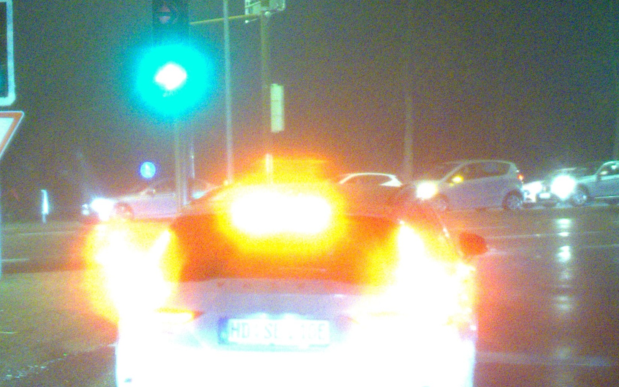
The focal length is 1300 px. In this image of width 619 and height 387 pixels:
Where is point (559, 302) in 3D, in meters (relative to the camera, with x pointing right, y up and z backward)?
(2.83, -1.22, -14.78)

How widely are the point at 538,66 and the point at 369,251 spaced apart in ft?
197

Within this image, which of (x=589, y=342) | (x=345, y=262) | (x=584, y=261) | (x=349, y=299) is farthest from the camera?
(x=584, y=261)

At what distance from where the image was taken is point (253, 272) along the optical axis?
626 centimetres

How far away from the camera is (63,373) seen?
9879mm

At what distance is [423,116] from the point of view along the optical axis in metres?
52.6

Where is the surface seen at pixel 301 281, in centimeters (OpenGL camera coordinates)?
(-4, -41, -605)

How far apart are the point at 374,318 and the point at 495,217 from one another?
28.3 meters

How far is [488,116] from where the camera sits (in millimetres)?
66812

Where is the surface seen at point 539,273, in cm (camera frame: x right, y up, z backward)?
(316, -109, -1797)

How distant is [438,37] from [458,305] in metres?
46.1

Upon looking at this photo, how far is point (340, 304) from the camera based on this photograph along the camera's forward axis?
19.5ft

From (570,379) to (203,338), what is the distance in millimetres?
4390

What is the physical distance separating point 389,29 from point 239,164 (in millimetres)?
20839

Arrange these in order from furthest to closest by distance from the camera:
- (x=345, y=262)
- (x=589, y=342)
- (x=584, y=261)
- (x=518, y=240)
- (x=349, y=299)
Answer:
(x=518, y=240) > (x=584, y=261) > (x=589, y=342) > (x=345, y=262) > (x=349, y=299)

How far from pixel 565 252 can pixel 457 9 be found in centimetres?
3258

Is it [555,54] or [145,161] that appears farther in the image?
[555,54]

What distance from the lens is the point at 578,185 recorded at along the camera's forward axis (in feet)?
141

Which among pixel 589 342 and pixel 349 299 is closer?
pixel 349 299

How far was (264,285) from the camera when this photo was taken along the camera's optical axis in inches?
238

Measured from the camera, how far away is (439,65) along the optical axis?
50.4 meters

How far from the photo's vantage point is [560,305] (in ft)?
46.8

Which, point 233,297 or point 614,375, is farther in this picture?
point 614,375
